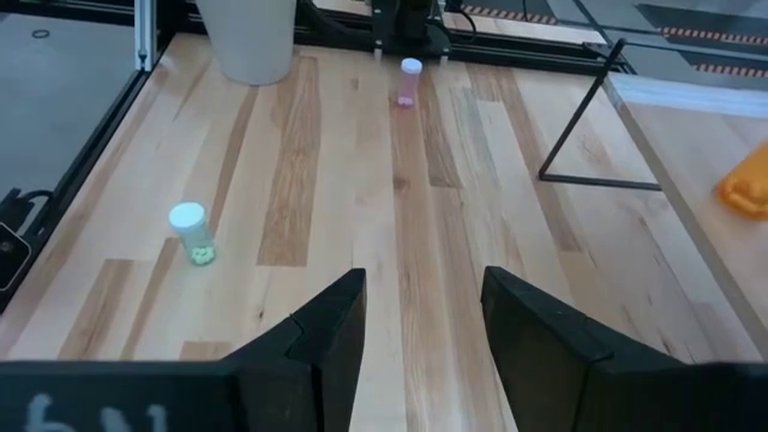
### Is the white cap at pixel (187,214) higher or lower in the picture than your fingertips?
Higher

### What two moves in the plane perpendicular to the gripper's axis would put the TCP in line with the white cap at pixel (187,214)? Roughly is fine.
17 cm to the left and 5 cm down

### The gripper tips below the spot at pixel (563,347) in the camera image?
No

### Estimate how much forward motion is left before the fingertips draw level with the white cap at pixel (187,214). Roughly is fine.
Approximately 20 cm

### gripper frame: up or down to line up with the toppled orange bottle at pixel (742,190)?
Down

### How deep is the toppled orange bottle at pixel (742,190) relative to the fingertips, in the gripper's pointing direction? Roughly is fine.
Approximately 17 cm

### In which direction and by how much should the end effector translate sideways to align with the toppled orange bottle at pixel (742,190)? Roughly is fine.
24 cm to the right

